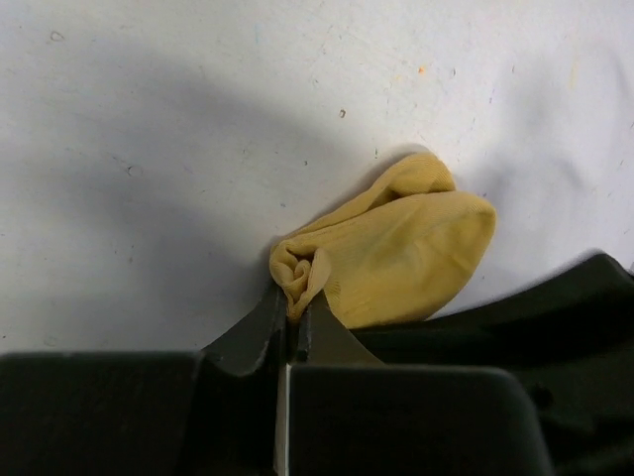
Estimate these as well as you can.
In this image, the depth of point (45, 96) is roughly 90 millimetres.
Measured from the camera, the closer of the tan-yellow sock at (396, 249) and point (608, 46) is the tan-yellow sock at (396, 249).
Out of point (435, 28) and point (454, 172), closest to the camera is point (435, 28).
The depth of point (345, 215) is 153 millimetres.
